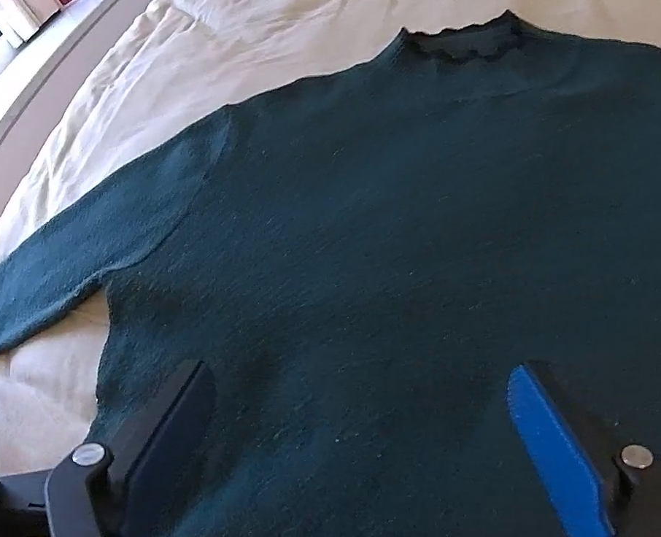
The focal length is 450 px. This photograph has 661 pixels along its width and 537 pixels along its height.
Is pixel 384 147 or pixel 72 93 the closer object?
pixel 384 147

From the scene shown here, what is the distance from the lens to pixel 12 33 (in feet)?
5.288

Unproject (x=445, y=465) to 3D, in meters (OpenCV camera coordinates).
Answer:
(0.049, 0.087, 0.179)

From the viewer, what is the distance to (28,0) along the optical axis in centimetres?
154.6

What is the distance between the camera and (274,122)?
0.335 meters

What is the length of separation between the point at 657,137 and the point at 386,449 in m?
0.228

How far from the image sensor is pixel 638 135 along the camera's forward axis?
0.691 feet

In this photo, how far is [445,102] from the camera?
284mm

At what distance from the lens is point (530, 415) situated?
0.312ft

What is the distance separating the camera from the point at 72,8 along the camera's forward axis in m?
1.604

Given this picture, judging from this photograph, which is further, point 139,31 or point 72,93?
point 72,93

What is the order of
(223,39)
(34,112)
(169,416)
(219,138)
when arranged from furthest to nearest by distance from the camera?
(34,112) → (223,39) → (219,138) → (169,416)

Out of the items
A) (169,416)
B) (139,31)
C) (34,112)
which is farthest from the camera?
(34,112)

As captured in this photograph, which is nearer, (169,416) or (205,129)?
(169,416)

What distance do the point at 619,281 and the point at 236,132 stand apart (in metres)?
0.295

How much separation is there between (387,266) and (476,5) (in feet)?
0.840

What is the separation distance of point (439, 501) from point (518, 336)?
0.083m

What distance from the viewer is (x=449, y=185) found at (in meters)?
0.249

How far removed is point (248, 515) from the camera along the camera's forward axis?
7.82 inches

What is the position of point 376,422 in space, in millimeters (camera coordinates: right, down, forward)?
(21, 72, 201)

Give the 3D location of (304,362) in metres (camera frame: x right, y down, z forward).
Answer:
(-0.014, 0.049, 0.231)

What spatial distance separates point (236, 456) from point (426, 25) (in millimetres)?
348

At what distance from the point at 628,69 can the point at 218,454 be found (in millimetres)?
348
